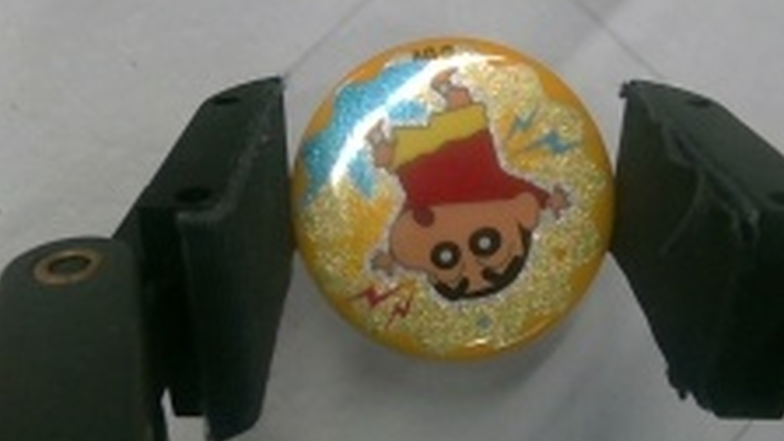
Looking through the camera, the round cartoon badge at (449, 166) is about 0.094 metres away.
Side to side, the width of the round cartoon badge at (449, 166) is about 0.040 metres.
